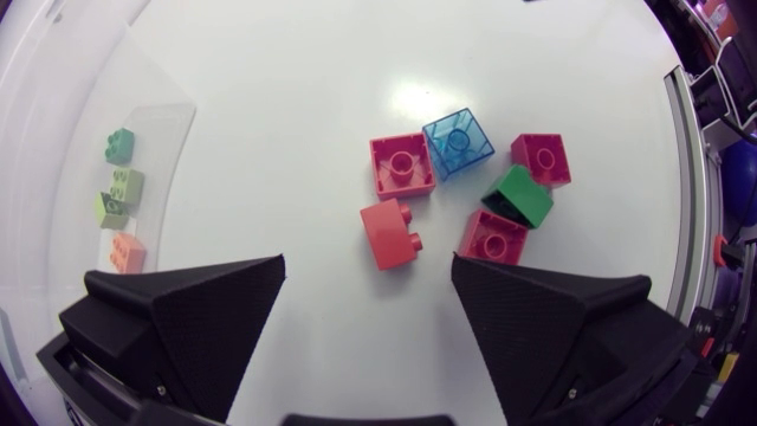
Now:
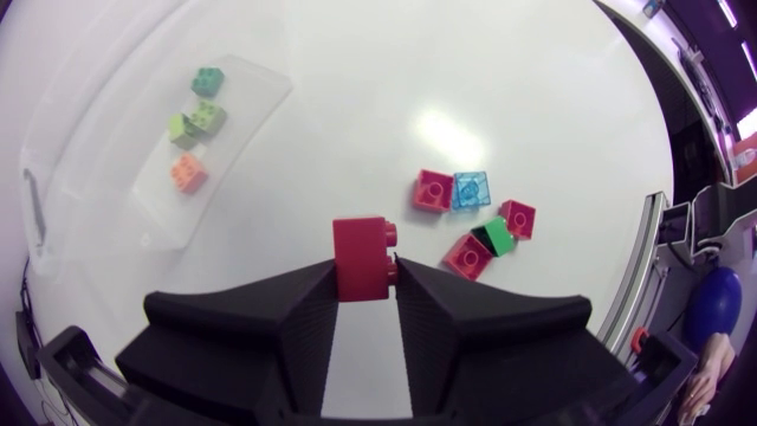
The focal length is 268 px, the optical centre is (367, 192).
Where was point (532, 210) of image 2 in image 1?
[557, 137]
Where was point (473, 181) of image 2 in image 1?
[456, 129]
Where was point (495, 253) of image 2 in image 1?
[528, 224]
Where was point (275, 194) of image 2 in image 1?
[209, 248]
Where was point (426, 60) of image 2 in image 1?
[340, 11]
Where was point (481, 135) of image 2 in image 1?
[445, 66]
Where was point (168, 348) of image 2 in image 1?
on the gripper
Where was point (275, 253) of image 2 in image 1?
hidden
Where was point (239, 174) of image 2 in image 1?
[170, 237]
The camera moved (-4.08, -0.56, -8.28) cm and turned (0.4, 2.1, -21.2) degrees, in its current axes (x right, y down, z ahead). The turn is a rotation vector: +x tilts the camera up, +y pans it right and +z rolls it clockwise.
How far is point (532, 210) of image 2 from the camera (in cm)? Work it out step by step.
In image 1: (557, 137)
Lens distortion: too large to triangulate
Depth by eye ≈ 22.4 cm
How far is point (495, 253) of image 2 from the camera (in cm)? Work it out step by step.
In image 1: (528, 224)
Lens distortion: too large to triangulate
Depth by eye ≈ 21.4 cm
